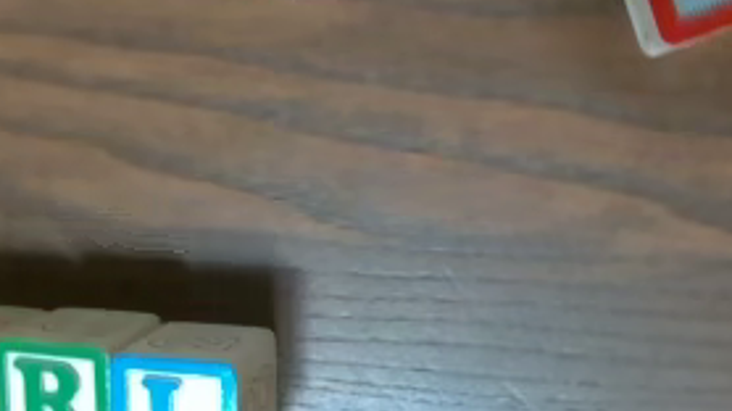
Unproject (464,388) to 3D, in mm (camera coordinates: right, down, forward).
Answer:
(24, 44, 204)

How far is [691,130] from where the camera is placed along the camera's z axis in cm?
18.8

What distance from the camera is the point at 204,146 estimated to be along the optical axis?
0.210m

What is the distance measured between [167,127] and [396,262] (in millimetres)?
65

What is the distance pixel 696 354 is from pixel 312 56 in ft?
0.365

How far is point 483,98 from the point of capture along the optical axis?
196 millimetres

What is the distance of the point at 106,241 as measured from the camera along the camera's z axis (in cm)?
21.8

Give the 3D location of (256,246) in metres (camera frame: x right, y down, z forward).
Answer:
(-0.027, 0.010, 0.210)

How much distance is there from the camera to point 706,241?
0.622 feet

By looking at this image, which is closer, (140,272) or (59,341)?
(59,341)

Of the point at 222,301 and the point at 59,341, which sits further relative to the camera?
the point at 222,301

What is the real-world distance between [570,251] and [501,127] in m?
0.032

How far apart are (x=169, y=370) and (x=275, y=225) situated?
0.044m

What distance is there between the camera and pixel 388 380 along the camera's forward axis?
0.207m

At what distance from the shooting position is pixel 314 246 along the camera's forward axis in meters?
0.207

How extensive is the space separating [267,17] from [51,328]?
3.56 inches

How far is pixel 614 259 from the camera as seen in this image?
194mm

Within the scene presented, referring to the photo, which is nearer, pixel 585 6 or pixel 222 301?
pixel 585 6

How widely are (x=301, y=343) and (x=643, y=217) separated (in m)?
0.086

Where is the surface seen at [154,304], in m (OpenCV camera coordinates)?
(-0.054, 0.025, 0.217)

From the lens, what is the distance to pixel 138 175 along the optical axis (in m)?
0.214
